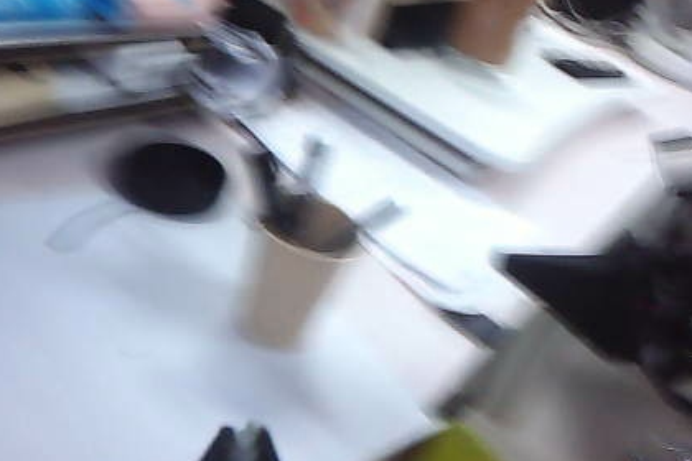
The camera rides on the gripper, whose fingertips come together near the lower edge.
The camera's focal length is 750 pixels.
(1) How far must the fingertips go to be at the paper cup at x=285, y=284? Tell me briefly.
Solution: 0.387 metres.
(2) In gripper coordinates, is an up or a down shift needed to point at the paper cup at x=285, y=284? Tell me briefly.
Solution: Shift down.
